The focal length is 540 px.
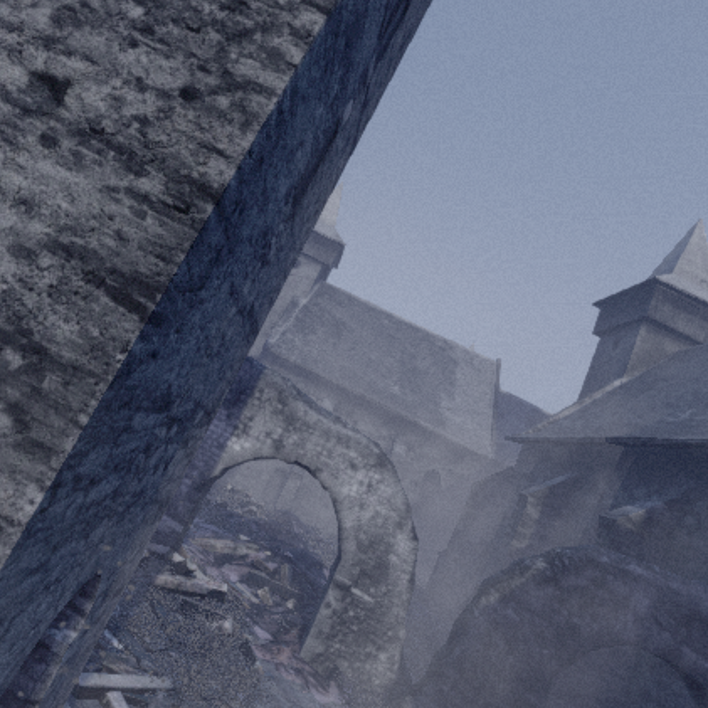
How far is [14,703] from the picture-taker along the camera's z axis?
3.97 meters

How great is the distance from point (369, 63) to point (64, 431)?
3.77 m

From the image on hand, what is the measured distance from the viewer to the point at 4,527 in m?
2.07

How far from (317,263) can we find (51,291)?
31.5 m

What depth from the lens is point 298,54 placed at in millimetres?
2503

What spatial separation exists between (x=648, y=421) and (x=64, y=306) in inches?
659

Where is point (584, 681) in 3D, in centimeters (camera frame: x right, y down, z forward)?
(451, 642, 1214)

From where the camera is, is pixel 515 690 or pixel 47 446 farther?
pixel 515 690

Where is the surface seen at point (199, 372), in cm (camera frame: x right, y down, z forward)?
(-111, 11, 377)

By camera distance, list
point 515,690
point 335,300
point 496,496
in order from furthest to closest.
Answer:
point 335,300 → point 496,496 → point 515,690

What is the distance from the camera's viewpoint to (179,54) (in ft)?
7.97

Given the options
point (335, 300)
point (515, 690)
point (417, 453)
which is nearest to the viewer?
point (515, 690)

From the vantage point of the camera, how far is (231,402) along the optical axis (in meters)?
10.8

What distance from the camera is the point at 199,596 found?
9.44m

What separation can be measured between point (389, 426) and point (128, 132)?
27864 millimetres

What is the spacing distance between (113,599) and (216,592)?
5.33 meters

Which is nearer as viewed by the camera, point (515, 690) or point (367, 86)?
point (367, 86)

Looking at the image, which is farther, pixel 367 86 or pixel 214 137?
pixel 367 86

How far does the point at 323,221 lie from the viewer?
34.5 meters

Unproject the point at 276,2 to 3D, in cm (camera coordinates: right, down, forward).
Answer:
(-40, -181, 253)

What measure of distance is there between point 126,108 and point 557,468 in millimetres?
18633

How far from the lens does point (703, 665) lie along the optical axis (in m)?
9.36

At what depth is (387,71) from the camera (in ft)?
18.5
